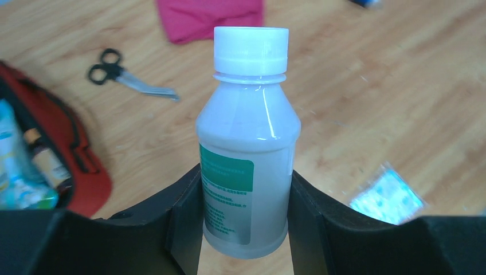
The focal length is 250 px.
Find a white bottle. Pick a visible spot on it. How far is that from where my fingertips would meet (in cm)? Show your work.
Where the fingertips would meet: at (246, 171), depth: about 14.9 cm
White bottle: at (247, 122), depth: about 9.6 cm
Forward = object depth - fingertip depth = 9.6 - 14.9 = -5.3 cm
Right of the fingertips: about 0.1 cm
Down from the fingertips: about -2.5 cm
Straight-line distance = sqrt(forward^2 + right^2 + down^2) = sqrt((-5.3)^2 + 0.1^2 + (-2.5)^2) = 5.9 cm
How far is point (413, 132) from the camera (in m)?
0.390
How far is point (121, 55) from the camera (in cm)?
38.7
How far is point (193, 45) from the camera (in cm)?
39.9
